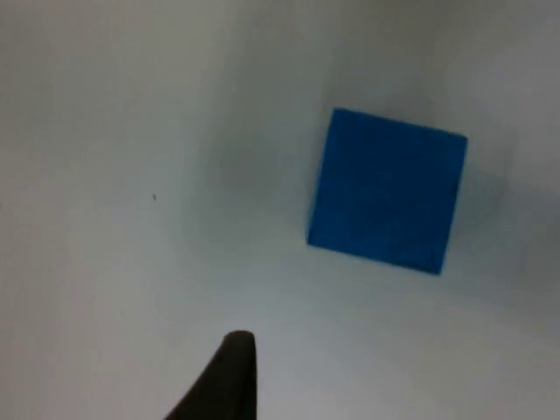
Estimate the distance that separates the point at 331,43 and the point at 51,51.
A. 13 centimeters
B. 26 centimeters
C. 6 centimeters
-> A. 13 centimeters
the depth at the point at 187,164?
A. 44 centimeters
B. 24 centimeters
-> B. 24 centimeters
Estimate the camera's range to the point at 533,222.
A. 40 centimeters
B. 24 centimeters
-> B. 24 centimeters
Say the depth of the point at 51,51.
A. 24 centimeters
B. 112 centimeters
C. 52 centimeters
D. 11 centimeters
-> A. 24 centimeters
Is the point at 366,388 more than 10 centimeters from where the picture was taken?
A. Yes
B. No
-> A. Yes
